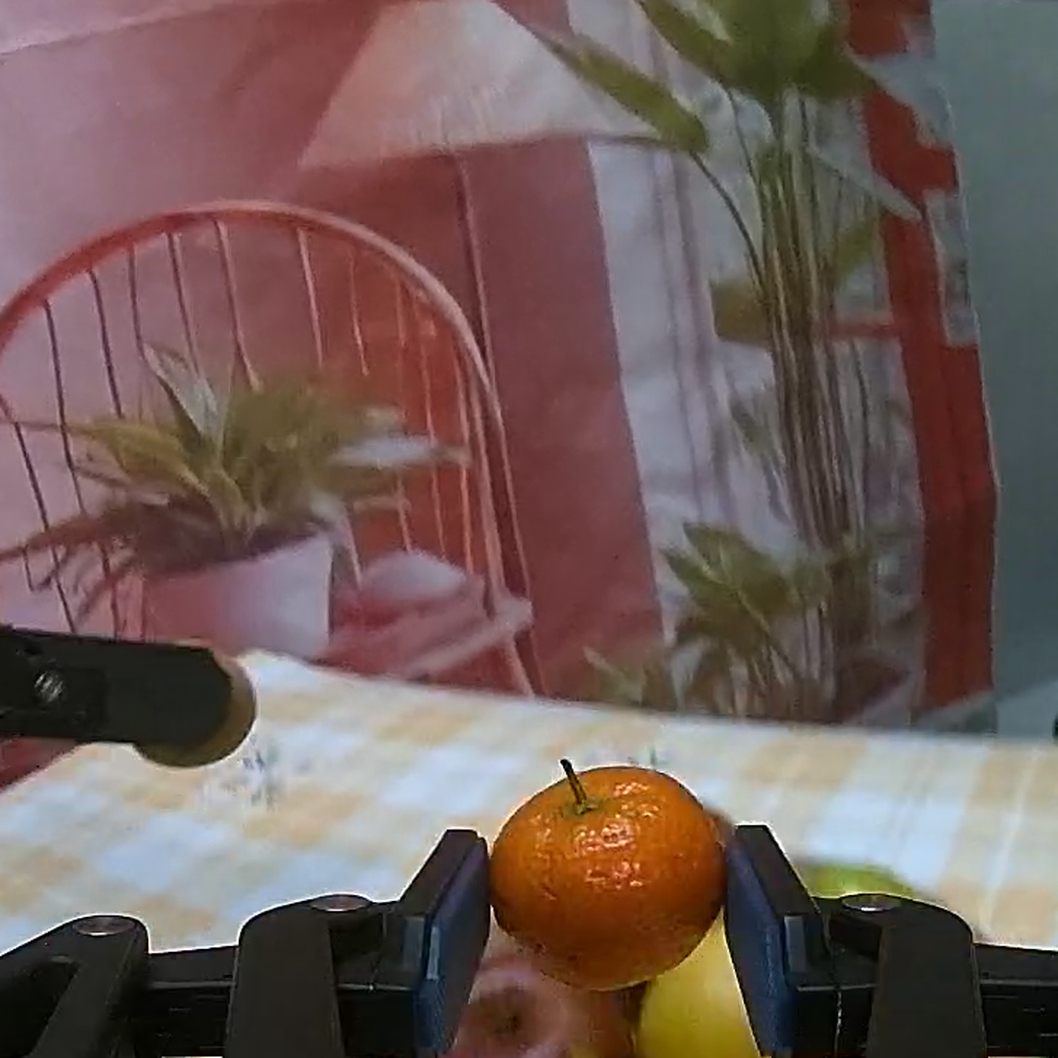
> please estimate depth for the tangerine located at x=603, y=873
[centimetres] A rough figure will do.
13 cm.
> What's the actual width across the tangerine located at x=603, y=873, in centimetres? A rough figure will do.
About 3 cm across.
